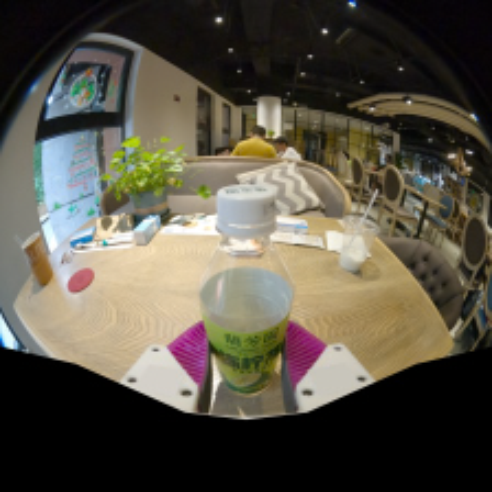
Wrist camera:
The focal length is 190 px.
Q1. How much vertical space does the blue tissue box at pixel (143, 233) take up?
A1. 0.039m

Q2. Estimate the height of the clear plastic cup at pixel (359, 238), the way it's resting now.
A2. 0.105m

